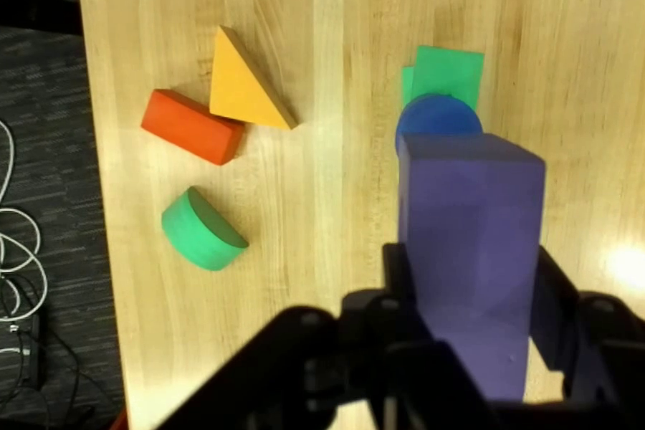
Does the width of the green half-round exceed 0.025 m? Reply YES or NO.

YES

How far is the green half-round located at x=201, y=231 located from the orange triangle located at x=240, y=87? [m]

0.134

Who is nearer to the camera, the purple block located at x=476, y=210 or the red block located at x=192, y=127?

purple block

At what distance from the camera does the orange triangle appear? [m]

0.446

